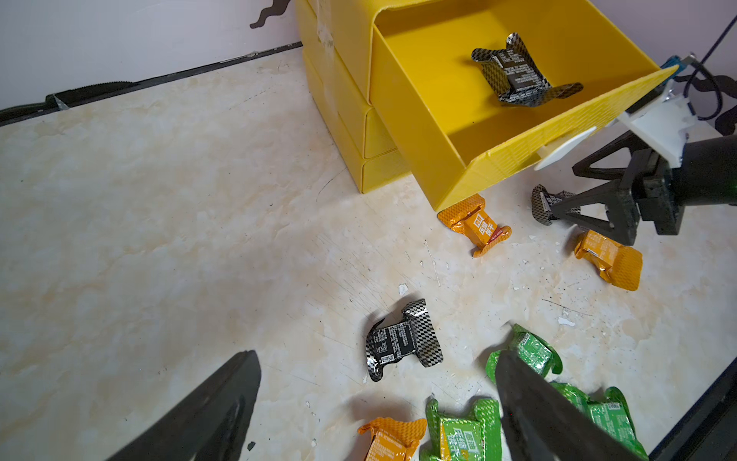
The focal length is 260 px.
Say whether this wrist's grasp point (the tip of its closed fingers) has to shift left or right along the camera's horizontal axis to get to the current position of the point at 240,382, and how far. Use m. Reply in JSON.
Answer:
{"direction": "left", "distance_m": 0.045}

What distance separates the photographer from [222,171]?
359mm

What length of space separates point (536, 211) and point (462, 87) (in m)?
0.227

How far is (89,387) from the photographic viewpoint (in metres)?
0.255

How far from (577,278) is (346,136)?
348mm

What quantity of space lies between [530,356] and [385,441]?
0.576ft

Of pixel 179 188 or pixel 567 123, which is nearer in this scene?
pixel 567 123

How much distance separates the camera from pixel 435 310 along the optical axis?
0.311m

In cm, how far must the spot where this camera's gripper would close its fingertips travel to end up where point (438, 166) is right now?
11.3

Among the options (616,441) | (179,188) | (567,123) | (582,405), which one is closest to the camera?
(616,441)

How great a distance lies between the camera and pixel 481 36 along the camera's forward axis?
0.867 feet

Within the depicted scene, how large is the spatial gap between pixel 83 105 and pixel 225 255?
0.323 meters

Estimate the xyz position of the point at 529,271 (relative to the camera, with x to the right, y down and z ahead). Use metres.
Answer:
(0.209, 0.063, 0.341)

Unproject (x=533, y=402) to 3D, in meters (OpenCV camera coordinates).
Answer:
(0.047, 0.049, 0.075)

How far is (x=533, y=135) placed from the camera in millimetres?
147

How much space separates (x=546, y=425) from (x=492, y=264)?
29.3cm

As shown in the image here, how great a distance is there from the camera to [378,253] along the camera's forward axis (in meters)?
0.333

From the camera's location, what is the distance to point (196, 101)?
0.401m

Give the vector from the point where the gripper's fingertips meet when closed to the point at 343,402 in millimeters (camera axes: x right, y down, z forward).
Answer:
(-29, 127, 173)

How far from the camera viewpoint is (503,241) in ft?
1.163

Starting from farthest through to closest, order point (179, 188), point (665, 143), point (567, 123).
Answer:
1. point (179, 188)
2. point (665, 143)
3. point (567, 123)

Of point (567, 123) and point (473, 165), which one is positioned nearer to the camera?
point (473, 165)

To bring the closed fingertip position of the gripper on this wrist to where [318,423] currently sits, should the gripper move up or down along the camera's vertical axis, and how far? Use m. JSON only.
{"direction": "down", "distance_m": 0.141}

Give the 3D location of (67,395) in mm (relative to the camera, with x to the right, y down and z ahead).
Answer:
(-296, 160, 251)

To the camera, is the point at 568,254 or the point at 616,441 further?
the point at 568,254

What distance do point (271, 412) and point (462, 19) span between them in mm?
426

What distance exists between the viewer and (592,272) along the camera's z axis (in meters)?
0.348
